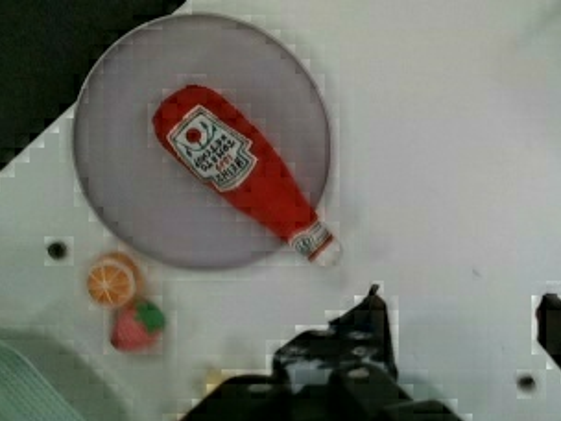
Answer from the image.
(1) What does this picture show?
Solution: A red Heinz ketchup bottle rests on a round grey plate on a white surface, with a toy-like orange slice and strawberry nearby and a black gripper at the bottom edge.
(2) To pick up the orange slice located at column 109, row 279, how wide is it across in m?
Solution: Best guess: 0.047 m.
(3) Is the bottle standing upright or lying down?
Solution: Lying down
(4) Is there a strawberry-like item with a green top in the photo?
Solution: Yes, there is.
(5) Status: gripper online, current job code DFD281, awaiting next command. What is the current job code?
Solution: The current job code is DFD281.
